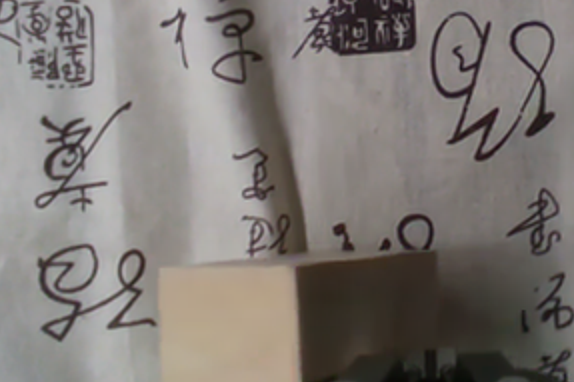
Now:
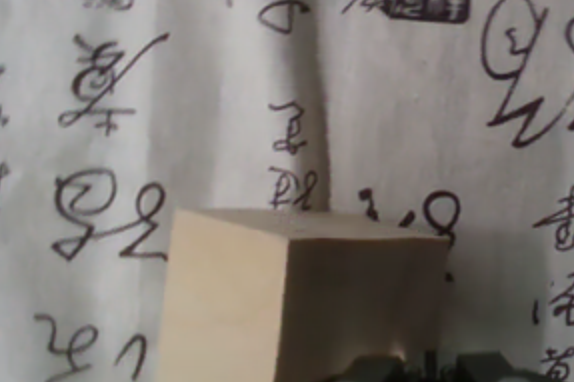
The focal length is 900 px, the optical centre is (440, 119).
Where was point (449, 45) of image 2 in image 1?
[400, 72]
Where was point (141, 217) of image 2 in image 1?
[124, 285]
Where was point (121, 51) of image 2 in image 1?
[87, 126]
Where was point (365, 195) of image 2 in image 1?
[339, 230]
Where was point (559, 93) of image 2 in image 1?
[512, 101]
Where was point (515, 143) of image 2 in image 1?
[477, 156]
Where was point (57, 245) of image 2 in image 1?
[46, 326]
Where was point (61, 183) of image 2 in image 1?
[43, 263]
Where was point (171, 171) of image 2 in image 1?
[148, 235]
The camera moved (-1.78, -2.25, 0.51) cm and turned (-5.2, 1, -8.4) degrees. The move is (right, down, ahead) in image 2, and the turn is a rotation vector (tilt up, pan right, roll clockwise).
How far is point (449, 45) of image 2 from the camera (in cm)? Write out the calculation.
In image 1: (400, 72)
Lens distortion: small
Without the rotation = (400, 72) rotated by (5.2, -1, 8.4) degrees = (397, -17)
Disparity in y = -17 - 45 = -62 px
Pixels from centre = -17 - 119 = -136 px
Depth = (focal length * move down - pixels from centre * move ahead) / disparity = (900 * (-2.25) - (-136) * 0.51) / (-62) = (-2025 - (-69.36)) / (-62) = -1955.64 / (-62) = 31.5 cm
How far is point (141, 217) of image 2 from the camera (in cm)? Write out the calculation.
In image 1: (124, 285)
Lens distortion: small
Without the rotation = (124, 285) rotated by (5.2, -1, 8.4) degrees = (95, 154)
Disparity in y = 154 - 217 = -63 px
Pixels from centre = 154 - 119 = 35 px
Depth = (focal length * move down - pixels from centre * move ahead) / disparity = (900 * (-2.25) - 35 * 0.51) / (-63) = (-2025 - 17.85) / (-63) = -2042.85 / (-63) = 32.4 cm
